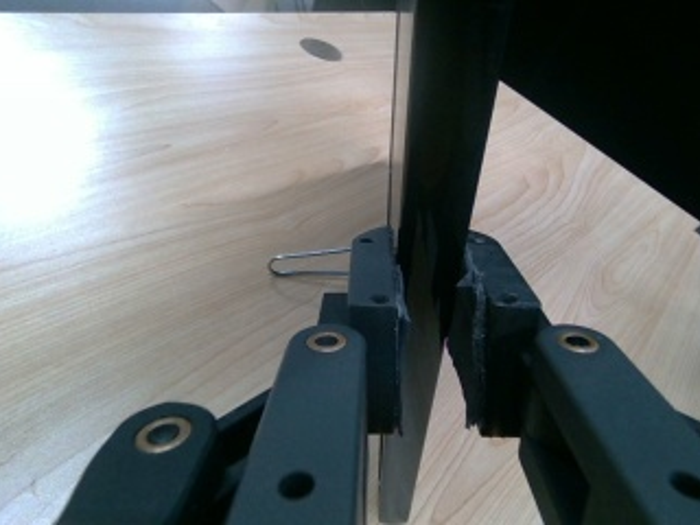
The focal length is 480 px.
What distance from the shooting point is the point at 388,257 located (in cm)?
9.7

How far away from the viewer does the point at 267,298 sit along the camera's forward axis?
27.0 centimetres

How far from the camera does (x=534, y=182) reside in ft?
1.56

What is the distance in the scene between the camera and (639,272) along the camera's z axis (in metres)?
0.42

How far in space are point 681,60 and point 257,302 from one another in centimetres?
76.1

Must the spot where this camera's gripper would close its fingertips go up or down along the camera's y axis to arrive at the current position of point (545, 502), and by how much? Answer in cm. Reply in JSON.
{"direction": "down", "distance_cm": 2.9}

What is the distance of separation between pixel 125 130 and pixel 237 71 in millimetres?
143

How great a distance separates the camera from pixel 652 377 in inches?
13.02

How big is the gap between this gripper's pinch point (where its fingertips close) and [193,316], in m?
0.17

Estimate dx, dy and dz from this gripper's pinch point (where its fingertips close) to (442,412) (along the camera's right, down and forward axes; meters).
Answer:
(0.034, 0.075, 0.142)

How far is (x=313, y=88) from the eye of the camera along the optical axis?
1.502 feet

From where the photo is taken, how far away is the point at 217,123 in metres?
0.37

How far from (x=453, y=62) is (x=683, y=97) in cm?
82.2

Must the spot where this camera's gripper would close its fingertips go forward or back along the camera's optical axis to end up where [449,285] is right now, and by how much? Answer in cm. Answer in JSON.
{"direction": "back", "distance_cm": 2.0}

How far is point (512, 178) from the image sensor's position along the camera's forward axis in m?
0.46

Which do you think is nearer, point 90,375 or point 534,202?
point 90,375

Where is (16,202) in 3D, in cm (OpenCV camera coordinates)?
(-17.9, -3.2, 26.1)

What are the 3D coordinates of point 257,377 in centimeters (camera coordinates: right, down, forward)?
(-4.6, 5.6, 23.5)

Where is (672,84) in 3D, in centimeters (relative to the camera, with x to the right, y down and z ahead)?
(49.3, -27.3, 69.6)

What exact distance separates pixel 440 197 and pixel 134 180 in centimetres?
26.7

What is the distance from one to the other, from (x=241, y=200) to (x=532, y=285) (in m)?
0.22

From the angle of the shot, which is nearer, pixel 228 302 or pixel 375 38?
pixel 228 302

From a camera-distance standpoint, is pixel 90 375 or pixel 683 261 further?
pixel 683 261

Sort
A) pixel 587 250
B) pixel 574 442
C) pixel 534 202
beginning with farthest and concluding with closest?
pixel 534 202
pixel 587 250
pixel 574 442

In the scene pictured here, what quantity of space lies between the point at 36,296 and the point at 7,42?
0.24 metres

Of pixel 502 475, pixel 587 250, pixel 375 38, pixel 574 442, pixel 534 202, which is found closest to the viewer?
pixel 574 442

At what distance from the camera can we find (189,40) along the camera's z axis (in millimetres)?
446
